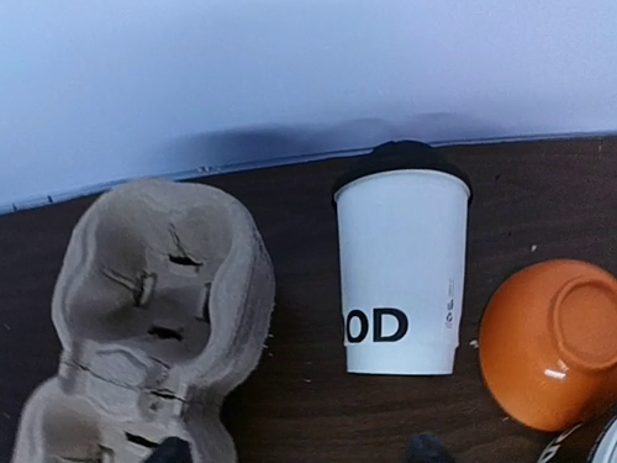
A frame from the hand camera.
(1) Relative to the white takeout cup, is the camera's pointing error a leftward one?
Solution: yes
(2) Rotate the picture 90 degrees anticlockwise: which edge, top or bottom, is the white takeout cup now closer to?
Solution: top
